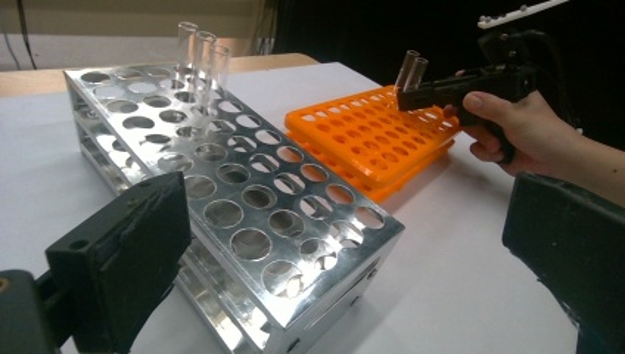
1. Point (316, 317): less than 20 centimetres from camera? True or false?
true
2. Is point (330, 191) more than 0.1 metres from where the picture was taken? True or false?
true
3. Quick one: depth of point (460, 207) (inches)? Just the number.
14.1
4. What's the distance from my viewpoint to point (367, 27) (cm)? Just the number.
129.4
